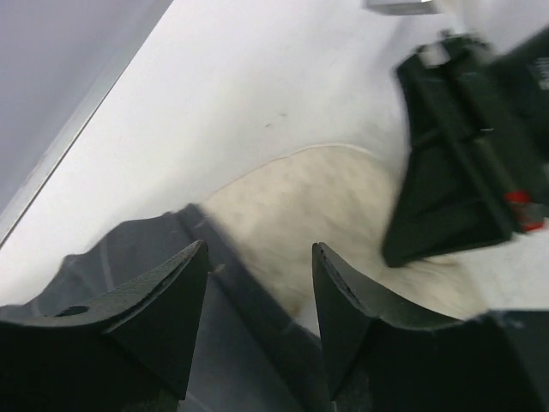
more remote of the spot at (63,49) and the spot at (493,213): spot at (63,49)
the spot at (100,51) depth value (cm): 34.5
camera range to the spot at (147,159) (cm): 32.6
the spot at (310,32) camera distance (cm): 31.7
depth of the spot at (450,142) (cm): 16.1
the spot at (275,139) distance from lens (cm): 30.6
point-to-point distance the spot at (310,32)–the spot at (275,139) (cm): 11.0
